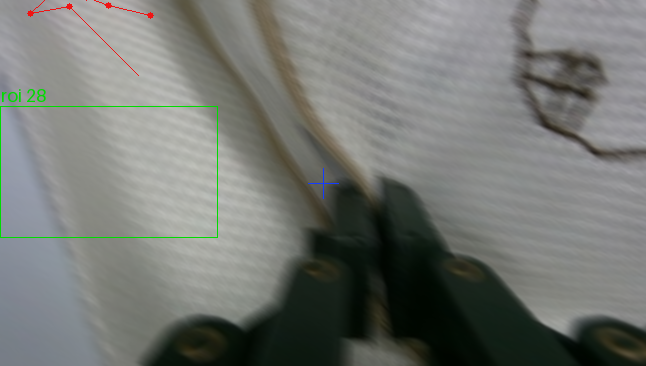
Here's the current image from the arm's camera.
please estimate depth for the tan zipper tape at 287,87 0.094 m
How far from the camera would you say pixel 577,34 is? 0.092 m
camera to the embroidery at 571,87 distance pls 0.093 m
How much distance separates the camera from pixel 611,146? 0.101 m
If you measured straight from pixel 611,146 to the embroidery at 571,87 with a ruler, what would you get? 0.024 m
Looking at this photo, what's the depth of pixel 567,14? 0.093 m
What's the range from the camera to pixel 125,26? 0.104 m
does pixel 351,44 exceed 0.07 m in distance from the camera yes
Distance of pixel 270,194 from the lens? 0.106 m
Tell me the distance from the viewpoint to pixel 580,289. 0.106 m
